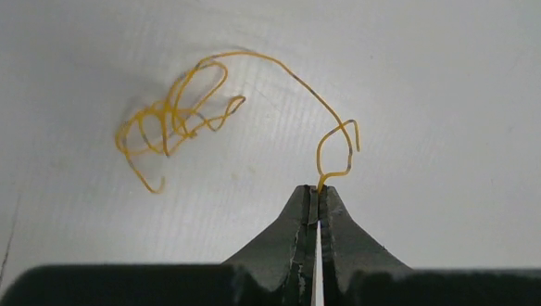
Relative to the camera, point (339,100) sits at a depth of 10 inches.
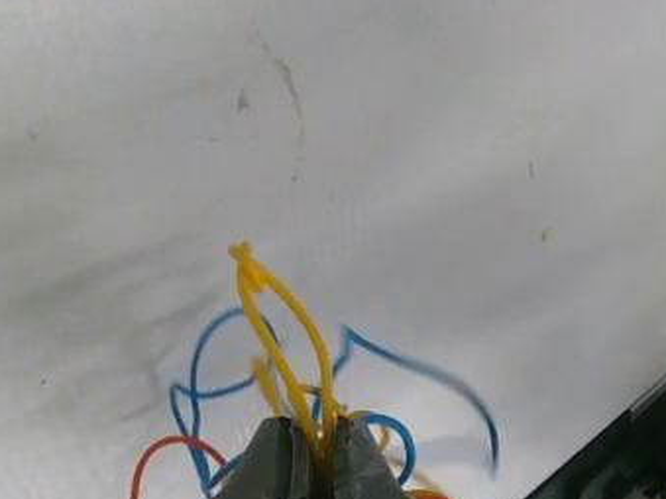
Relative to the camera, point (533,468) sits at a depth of 16 inches.
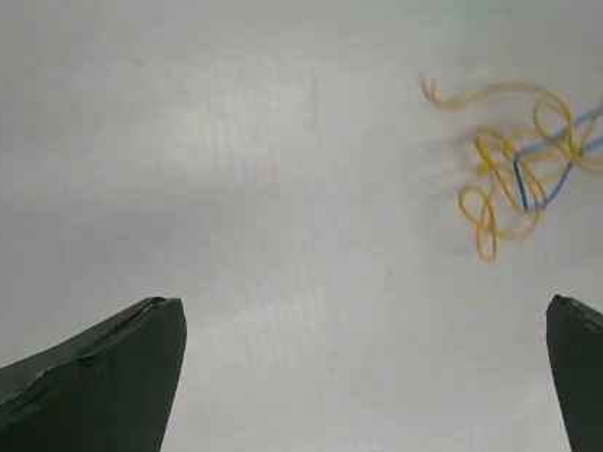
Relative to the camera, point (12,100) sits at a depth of 10 inches.
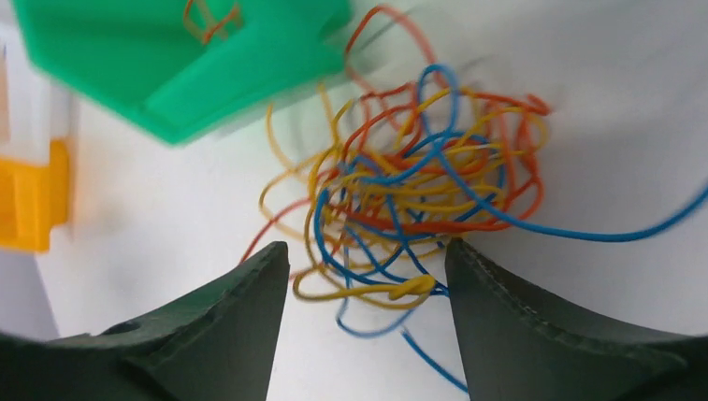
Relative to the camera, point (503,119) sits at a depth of 5 inches.
